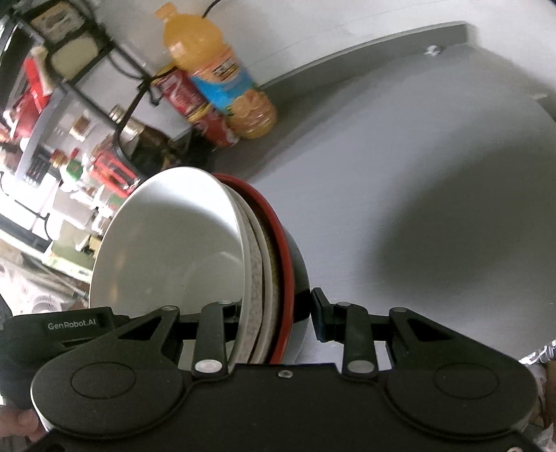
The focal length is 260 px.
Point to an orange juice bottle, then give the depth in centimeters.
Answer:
(222, 80), 32.8 centimeters

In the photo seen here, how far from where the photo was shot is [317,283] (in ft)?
0.924

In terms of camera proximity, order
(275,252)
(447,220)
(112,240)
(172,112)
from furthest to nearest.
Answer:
(172,112) > (447,220) > (112,240) > (275,252)

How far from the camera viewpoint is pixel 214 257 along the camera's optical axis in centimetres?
18.7

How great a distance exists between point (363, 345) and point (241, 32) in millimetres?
455

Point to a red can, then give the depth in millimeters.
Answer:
[195, 108], 390 millimeters

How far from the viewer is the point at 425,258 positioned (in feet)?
0.778

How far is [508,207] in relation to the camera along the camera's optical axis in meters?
0.208

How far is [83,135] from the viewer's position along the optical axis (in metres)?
0.275

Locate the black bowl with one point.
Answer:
(299, 275)

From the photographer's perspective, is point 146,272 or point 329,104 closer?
point 146,272

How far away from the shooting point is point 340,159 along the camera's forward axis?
0.336m

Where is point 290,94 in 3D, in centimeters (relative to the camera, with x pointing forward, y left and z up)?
(43.5, -0.8, 25.3)

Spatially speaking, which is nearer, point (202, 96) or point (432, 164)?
point (432, 164)

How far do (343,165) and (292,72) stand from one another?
0.220 meters

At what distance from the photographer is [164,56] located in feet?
1.117

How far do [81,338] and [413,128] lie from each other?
16.07 inches

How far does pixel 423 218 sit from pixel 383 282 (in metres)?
0.082

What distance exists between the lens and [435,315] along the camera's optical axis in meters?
0.211

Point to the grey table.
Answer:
[434, 174]

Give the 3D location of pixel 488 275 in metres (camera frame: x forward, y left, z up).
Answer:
(0.197, -0.199, -0.043)
